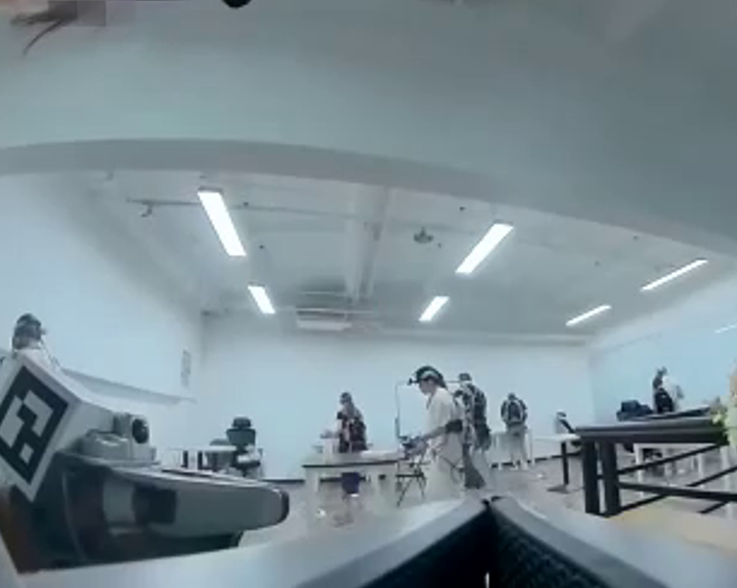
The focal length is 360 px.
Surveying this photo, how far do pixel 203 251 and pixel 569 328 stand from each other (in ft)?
16.651

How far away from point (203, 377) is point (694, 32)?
278.63 inches

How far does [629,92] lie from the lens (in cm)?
180.3

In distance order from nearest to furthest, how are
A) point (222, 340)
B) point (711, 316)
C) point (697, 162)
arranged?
point (697, 162) < point (711, 316) < point (222, 340)

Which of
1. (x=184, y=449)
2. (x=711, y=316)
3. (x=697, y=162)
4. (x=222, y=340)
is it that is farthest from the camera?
(x=222, y=340)

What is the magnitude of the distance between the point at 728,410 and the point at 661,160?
6.610 feet

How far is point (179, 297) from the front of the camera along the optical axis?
17.754ft

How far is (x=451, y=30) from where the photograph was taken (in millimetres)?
1830

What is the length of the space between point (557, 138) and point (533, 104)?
0.236m

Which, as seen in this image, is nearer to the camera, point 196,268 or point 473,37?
point 473,37

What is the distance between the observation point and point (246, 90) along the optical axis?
5.354ft

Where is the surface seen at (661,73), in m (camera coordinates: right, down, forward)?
(1.966, -1.704, 1.869)

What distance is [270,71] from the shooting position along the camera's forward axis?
1676mm

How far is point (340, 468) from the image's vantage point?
2965 mm

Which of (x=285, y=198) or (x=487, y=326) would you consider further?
(x=487, y=326)

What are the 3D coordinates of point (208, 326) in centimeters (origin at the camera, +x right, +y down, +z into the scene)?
(-260.8, 49.0, 604.3)

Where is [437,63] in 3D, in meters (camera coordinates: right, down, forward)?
(0.290, -1.211, 1.749)

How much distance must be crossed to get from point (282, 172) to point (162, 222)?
9.723 feet

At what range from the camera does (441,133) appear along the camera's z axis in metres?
1.612

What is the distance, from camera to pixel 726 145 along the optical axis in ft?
5.758

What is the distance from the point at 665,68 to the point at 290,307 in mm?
5605

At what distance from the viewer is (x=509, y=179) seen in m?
1.568

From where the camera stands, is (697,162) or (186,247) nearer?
(697,162)
